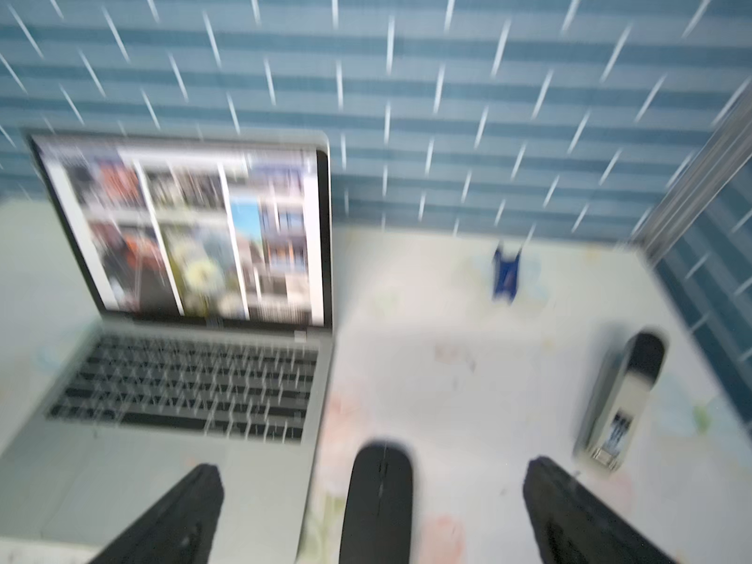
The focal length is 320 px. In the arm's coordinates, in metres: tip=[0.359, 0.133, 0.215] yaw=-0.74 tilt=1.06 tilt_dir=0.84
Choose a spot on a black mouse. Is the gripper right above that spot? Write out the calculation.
Black mouse: at (380, 490)
Where the gripper would land: (366, 505)
Error right in the image ≈ 0.012 m
Error up in the image ≈ 0.011 m
Image right, in the arm's axes = (cos(yaw), sin(yaw)) = (cos(-0.74), sin(-0.74)) = (0.738, -0.674)
Image up, in the arm's axes = (-sin(yaw), cos(yaw)) = (0.674, 0.738)
Move = error right * image right + error up * image up = 0.012 * (0.738, -0.674) + 0.011 * (0.674, 0.738) = (0.016, 0.000) m
Target = tip + move = (0.359, 0.133) + (0.016, 0.000) = (0.375, 0.133) m
Distance to move = sqrt(0.016^2 + 0.000^2) = 0.016 m
Lined up (within 0.02 m)? 0.016 < 0.02, so yes
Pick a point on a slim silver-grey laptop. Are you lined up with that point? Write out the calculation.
Slim silver-grey laptop: at (192, 380)
Where the gripper would land: (366, 505)
Error right in the image ≈ -0.202 m
Error up in the image ≈ 0.111 m
Image right, in the arm's axes = (cos(yaw), sin(yaw)) = (cos(-0.74), sin(-0.74)) = (0.738, -0.674)
Image up, in the arm's axes = (-sin(yaw), cos(yaw)) = (0.674, 0.738)
Move = error right * image right + error up * image up = -0.202 * (0.738, -0.674) + 0.111 * (0.674, 0.738) = (-0.074, 0.218) m
Target = tip + move = (0.359, 0.133) + (-0.074, 0.218) = (0.285, 0.351) m
Distance to move = sqrt((-0.074)^2 + 0.218^2) = 0.230 m
Lined up (within 0.02 m)? 0.230 >= 0.02, so no
